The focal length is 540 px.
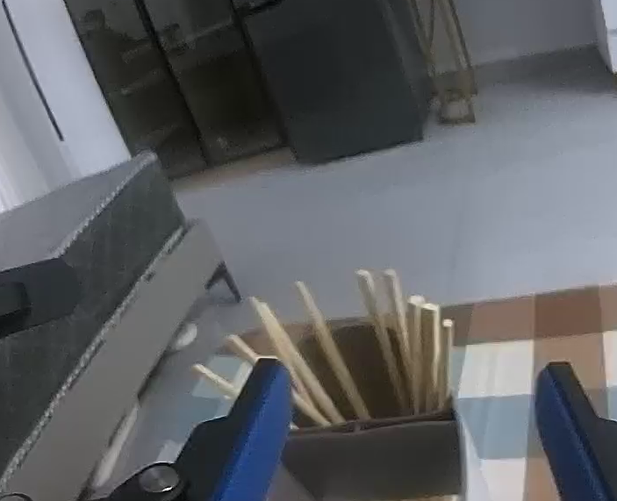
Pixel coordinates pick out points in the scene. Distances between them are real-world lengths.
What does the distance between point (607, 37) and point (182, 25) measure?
1.53 m

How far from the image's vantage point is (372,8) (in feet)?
5.22

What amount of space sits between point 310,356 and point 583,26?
2.15 m

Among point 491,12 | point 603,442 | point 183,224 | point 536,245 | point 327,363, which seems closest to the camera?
point 603,442

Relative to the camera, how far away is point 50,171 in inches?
101.67

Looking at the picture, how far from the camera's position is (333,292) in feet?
4.19

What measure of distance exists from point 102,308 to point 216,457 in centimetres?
100.2

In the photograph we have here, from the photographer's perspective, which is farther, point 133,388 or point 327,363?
point 133,388

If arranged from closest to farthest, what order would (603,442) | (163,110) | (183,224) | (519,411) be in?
1. (603,442)
2. (519,411)
3. (183,224)
4. (163,110)

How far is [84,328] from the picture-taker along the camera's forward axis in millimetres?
962

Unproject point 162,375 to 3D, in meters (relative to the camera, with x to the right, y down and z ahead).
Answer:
(-0.359, 0.299, 1.256)

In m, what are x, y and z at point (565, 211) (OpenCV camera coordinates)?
(0.599, -0.089, 1.165)

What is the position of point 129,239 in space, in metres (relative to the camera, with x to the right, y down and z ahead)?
(-0.382, -0.020, 1.107)

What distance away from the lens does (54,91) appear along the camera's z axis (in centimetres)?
229.4

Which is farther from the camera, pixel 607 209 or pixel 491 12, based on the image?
pixel 491 12

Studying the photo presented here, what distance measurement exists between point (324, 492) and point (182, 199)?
2.05 metres

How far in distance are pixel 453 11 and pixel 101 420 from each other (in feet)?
6.04

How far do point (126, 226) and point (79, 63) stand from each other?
145.9 cm

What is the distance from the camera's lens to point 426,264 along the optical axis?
121.9cm

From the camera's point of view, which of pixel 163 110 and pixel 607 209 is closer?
pixel 607 209

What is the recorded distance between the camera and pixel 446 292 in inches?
43.61

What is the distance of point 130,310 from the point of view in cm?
104.9

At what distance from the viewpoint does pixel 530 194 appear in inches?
50.81
